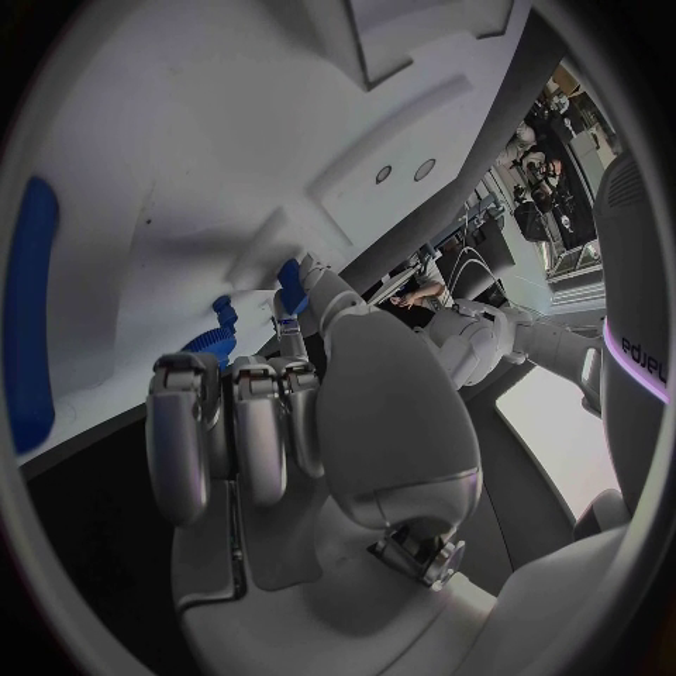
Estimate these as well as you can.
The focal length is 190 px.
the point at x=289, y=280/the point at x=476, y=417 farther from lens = point at x=476, y=417
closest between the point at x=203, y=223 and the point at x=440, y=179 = point at x=203, y=223
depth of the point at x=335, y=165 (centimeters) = 8
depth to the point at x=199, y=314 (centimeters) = 11
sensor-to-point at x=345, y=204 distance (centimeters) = 11
